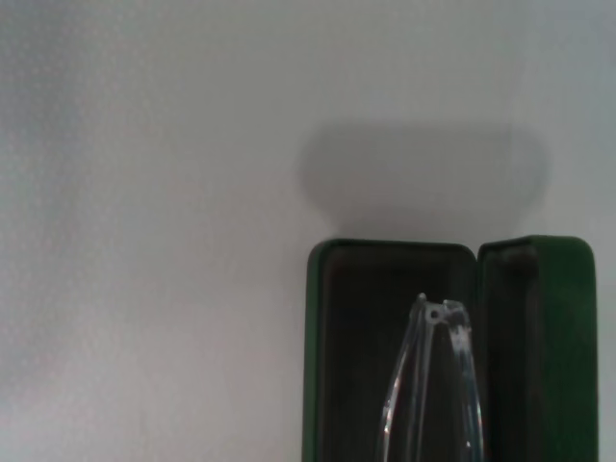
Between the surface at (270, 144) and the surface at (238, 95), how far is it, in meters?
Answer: 0.023 meters
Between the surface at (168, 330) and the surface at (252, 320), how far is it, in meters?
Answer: 0.031 meters
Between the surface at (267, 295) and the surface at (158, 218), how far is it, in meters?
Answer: 0.051 meters
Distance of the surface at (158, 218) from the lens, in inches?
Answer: 8.5 inches
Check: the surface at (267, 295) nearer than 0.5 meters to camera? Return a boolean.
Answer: true
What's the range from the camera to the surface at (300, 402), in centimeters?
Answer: 22.6 centimeters
